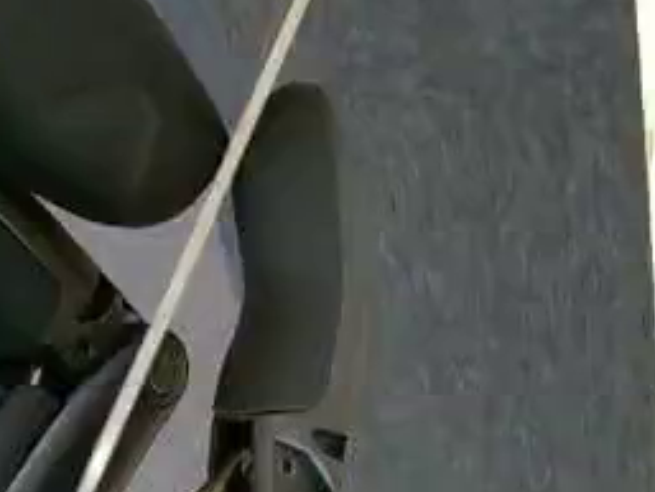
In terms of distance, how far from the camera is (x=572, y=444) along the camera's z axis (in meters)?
1.382

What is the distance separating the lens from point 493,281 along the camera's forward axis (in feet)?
4.459

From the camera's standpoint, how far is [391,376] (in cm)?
155.3

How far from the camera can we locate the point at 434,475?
157.7 cm

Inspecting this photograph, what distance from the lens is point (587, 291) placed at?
50.15 inches

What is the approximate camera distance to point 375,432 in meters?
1.626

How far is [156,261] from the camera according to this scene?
1.825m
